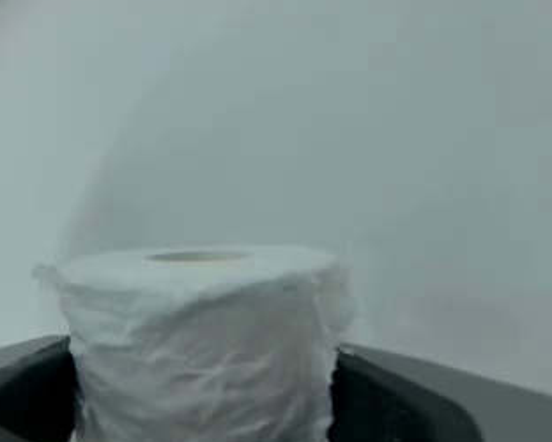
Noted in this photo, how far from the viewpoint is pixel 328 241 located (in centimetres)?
22.8

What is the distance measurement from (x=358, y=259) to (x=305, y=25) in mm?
249

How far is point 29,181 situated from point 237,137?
0.33m

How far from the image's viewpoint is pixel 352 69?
0.813 ft

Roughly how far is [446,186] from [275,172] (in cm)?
14.9

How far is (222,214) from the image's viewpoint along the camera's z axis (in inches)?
9.53

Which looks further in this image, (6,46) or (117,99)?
(6,46)

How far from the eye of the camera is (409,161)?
0.23 metres

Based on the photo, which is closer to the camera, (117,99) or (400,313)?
(400,313)

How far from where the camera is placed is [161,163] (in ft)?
0.85

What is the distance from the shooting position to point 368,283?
219 mm

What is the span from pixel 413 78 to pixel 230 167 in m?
0.20

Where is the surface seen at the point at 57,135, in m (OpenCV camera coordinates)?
(-0.311, -0.128, 0.292)

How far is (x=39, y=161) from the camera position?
0.29 metres

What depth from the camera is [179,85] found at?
0.27 meters

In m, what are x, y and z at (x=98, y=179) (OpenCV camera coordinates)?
(-0.209, -0.050, 0.268)

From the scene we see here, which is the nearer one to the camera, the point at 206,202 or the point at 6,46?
the point at 206,202

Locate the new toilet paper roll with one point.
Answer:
(202, 396)
